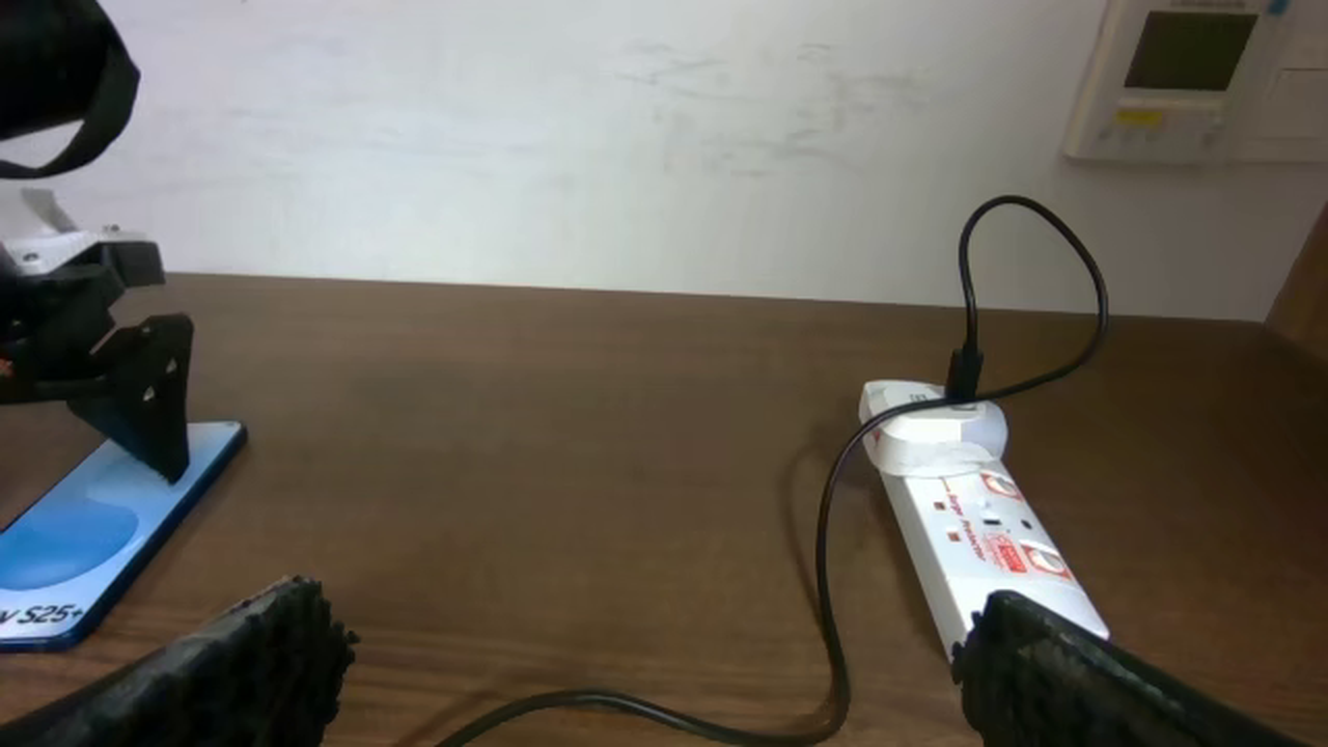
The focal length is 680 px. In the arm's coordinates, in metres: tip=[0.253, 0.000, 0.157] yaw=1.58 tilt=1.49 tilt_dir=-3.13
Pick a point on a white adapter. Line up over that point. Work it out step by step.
White adapter: at (984, 550)
Where the gripper would land: below the picture
Error right in the picture ≈ 0.154 m
Error up in the picture ≈ 0.168 m
Picture right, in the arm's axes = (cos(yaw), sin(yaw)) = (cos(1.58), sin(1.58)) = (-0.009, 1.000)
Picture up, in the arm's axes = (-sin(yaw), cos(yaw)) = (-1.000, -0.009)
Move = error right × picture right + error up × picture up = 0.154 × (-0.009, 1.000) + 0.168 × (-1.000, -0.009) = (-0.169, 0.152) m
New position = tip + move = (0.253, 0.000) + (-0.169, 0.152) = (0.084, 0.152) m
Length of the move = √((-0.169)² + 0.152²) = 0.227 m
Lined up before the move (within 0.02 m)? 0.227 ≥ 0.02, so no
